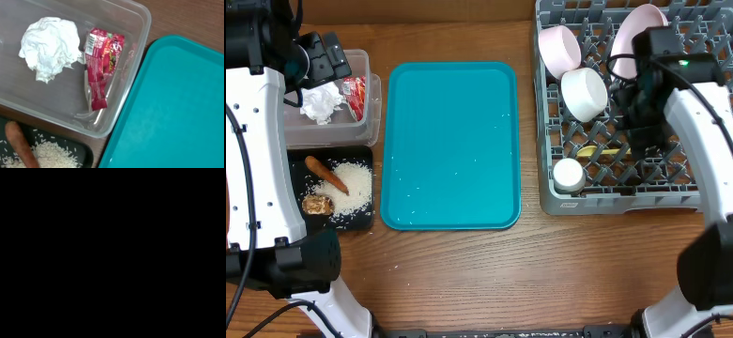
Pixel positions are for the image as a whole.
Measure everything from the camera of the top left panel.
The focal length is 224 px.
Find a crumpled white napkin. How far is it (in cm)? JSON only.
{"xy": [49, 47], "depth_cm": 33.3}
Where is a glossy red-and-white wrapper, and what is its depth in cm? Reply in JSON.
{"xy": [102, 63], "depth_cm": 37.2}
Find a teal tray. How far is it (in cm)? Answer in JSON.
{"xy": [206, 125], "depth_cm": 39.7}
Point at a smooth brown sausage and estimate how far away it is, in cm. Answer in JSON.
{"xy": [25, 155], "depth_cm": 36.3}
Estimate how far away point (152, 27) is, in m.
0.40
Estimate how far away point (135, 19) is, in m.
0.32
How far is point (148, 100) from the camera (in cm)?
39.4
